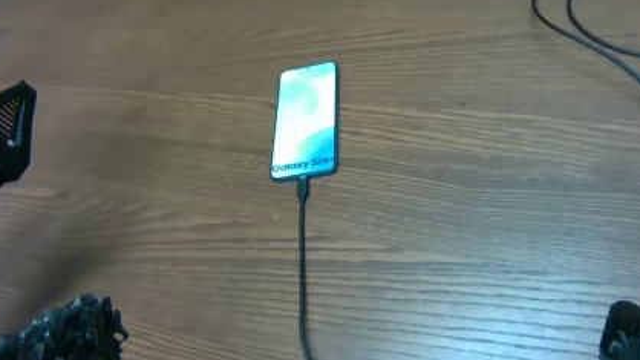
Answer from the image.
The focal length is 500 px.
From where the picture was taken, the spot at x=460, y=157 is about 494 millimeters away.
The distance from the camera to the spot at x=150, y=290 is 537 millimeters.
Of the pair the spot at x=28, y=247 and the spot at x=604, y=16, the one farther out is the spot at x=28, y=247.
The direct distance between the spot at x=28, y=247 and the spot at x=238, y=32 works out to 378 millimeters.
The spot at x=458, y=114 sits 520 millimeters from the camera.
